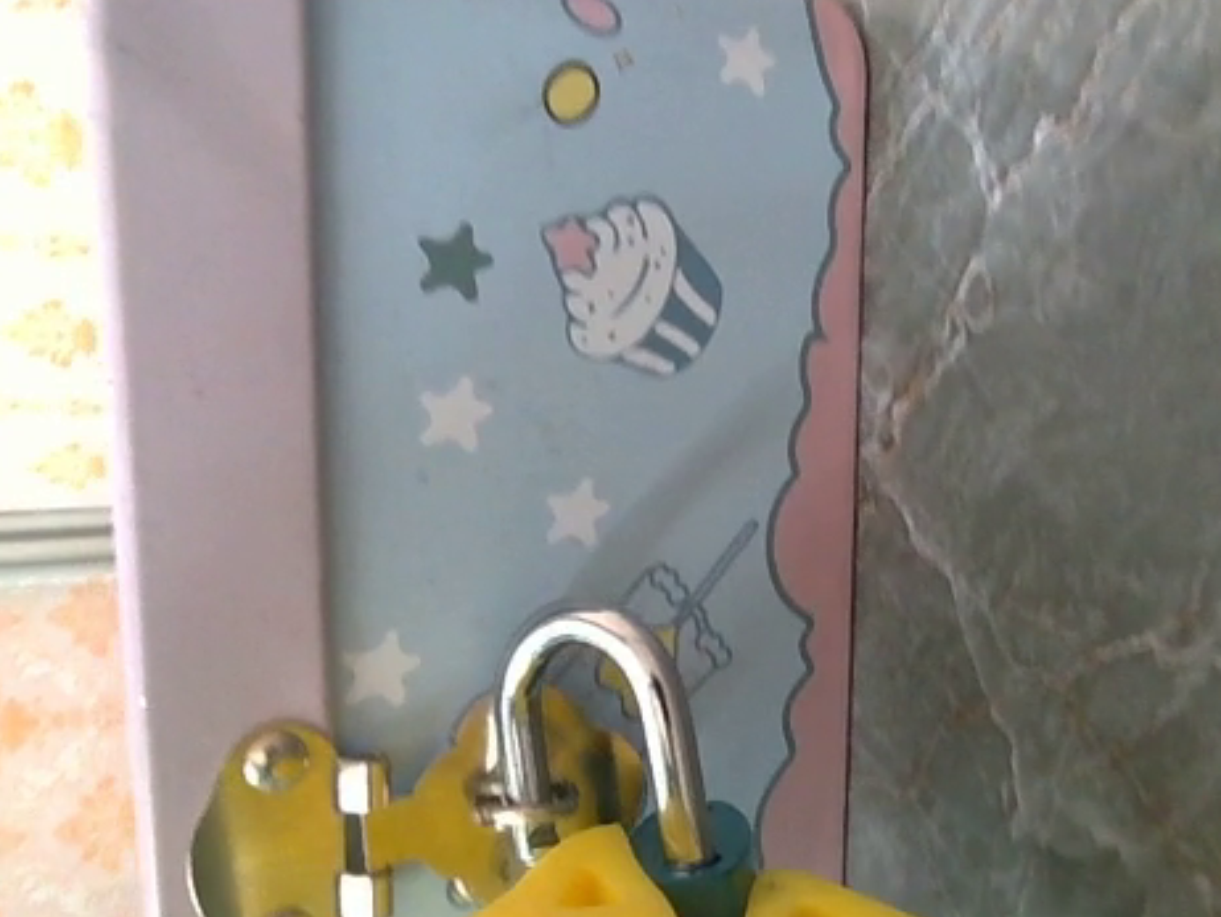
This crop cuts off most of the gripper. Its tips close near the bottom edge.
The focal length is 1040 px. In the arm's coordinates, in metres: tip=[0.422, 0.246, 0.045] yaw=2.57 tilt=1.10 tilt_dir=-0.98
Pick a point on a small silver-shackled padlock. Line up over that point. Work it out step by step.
Small silver-shackled padlock: at (672, 809)
Spot straight below the gripper: (975, 850)
Offset right in the picture ≈ 0.002 m
Offset up in the picture ≈ 0.011 m
Picture right, in the arm's axes = (cos(yaw), sin(yaw)) = (cos(2.57), sin(2.57)) = (-0.841, 0.541)
Picture up, in the arm's axes = (-sin(yaw), cos(yaw)) = (-0.541, -0.841)
Move = offset right × picture right + offset up × picture up = 0.002 × (-0.841, 0.541) + 0.011 × (-0.541, -0.841) = (-0.008, -0.008) m
Target = tip + move = (0.422, 0.246) + (-0.008, -0.008) = (0.414, 0.238) m
Length of the move = √((-0.008)² + (-0.008)²) = 0.011 m
Lined up before the move (within 0.02 m)? 0.011 < 0.02, so yes
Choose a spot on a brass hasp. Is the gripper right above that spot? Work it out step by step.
Brass hasp: at (305, 836)
Spot straight below the gripper: (975, 850)
Offset right in the picture ≈ -0.016 m
Offset up in the picture ≈ 0.008 m
Picture right, in the arm's axes = (cos(yaw), sin(yaw)) = (cos(2.57), sin(2.57)) = (-0.841, 0.541)
Picture up, in the arm's axes = (-sin(yaw), cos(yaw)) = (-0.541, -0.841)
Move = offset right × picture right + offset up × picture up = -0.016 × (-0.841, 0.541) + 0.008 × (-0.541, -0.841) = (0.009, -0.015) m
Target = tip + move = (0.422, 0.246) + (0.009, -0.015) = (0.431, 0.231) m
Length of the move = √(0.009² + (-0.015)²) = 0.017 m
Lined up (within 0.02 m)? 0.017 < 0.02, so yes
